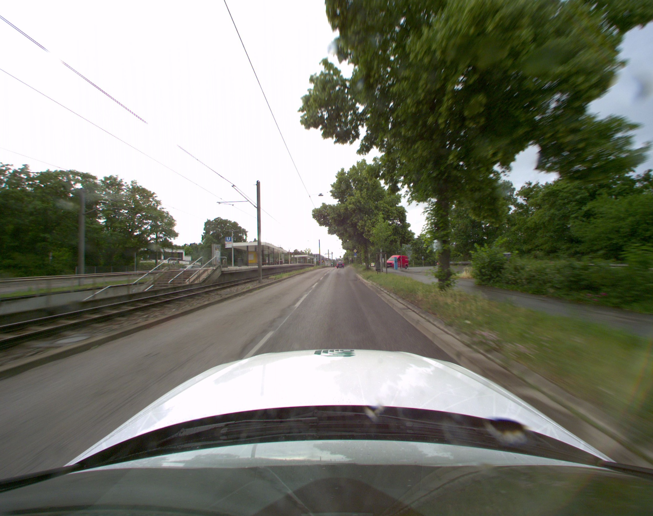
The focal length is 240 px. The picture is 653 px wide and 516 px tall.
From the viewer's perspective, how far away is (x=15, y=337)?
468 centimetres

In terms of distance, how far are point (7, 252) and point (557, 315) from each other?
46.3 m

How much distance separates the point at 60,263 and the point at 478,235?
57.9 metres

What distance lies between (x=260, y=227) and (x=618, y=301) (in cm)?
1747

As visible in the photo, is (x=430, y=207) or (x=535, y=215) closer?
(x=430, y=207)

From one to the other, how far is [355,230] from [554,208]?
18969 mm

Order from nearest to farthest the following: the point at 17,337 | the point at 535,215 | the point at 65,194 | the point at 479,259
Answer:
the point at 17,337 → the point at 479,259 → the point at 535,215 → the point at 65,194

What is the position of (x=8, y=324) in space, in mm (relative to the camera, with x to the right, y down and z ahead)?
(-8413, 1748, 6377)

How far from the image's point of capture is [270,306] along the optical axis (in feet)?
28.0

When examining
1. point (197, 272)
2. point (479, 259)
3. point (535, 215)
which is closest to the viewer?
point (479, 259)

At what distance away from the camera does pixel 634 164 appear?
538 cm

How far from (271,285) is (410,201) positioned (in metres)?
10.1

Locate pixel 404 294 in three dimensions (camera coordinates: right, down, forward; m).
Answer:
(2.56, 1.32, 8.52)

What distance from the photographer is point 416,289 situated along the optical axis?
9408mm

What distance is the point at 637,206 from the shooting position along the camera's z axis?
16566mm

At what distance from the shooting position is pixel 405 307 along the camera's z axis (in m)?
7.10

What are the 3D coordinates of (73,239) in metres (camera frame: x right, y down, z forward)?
(-32.13, -2.07, 30.50)

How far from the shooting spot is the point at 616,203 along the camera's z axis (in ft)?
60.7

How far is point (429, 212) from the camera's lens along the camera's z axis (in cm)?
781

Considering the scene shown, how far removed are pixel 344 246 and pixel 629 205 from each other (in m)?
46.9

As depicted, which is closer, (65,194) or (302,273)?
(302,273)

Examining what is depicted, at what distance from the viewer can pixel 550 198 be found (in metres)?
23.4

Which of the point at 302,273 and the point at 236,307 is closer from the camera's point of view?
the point at 236,307
